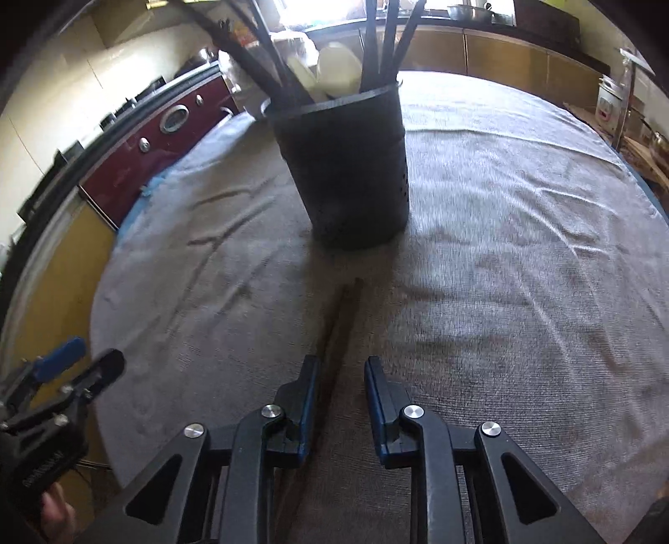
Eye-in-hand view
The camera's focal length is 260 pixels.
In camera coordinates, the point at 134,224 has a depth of 30.9 centimeters.
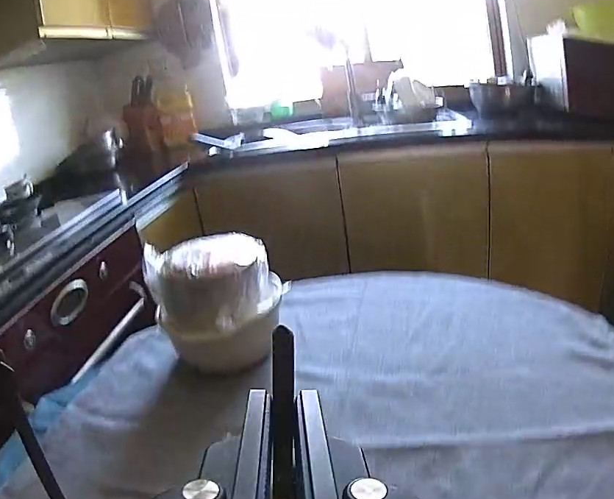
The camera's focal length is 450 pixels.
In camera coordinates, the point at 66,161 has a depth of 139.8 centimeters.
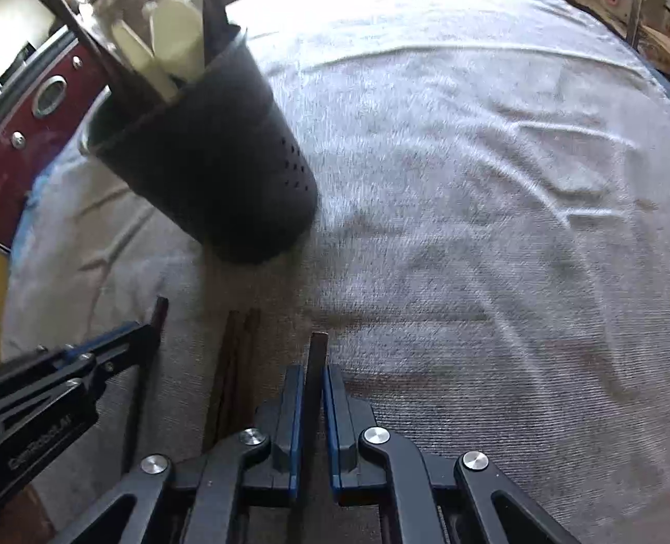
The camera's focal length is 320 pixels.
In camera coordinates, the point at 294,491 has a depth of 6.2 centimeters.
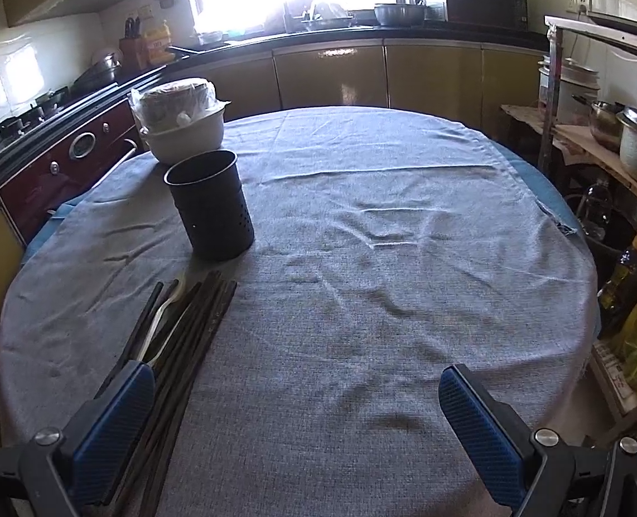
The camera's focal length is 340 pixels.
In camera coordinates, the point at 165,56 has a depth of 146.9 centimeters.
